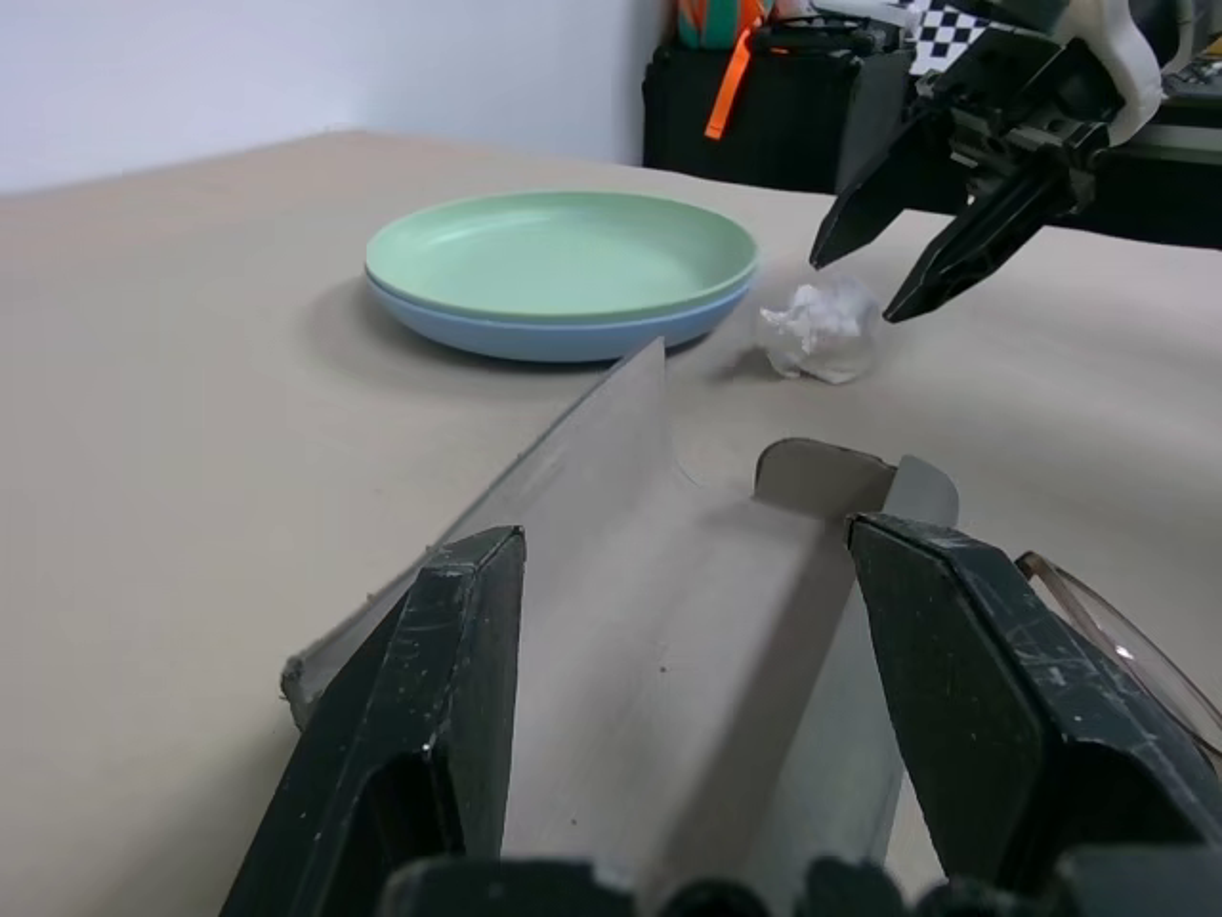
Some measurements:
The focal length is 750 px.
Prompt: At a 7cm opening, is the white tissue too wide for the gripper fingers? Reply YES or NO.
Response: NO

Prompt: In the photo, does the light blue plate at pixel (583, 342) lie right or left of the white tissue?
Response: Left

